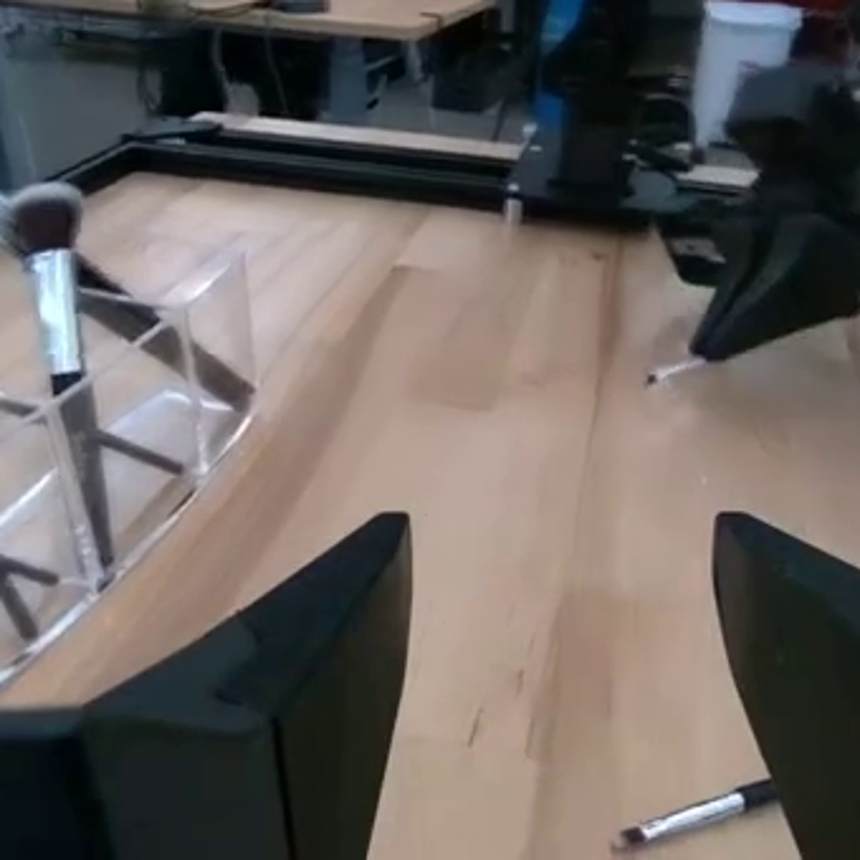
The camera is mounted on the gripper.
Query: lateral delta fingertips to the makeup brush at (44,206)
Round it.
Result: The side offset from the fingertips to the makeup brush at (44,206) works out to 17 cm to the left.
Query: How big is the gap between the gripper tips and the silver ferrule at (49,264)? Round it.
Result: Right now, the silver ferrule at (49,264) is 26 cm from the gripper tips.
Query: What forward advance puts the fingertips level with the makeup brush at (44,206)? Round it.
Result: Depth-wise, along the approach, the makeup brush at (44,206) lies in front of the fingers by 20 cm.
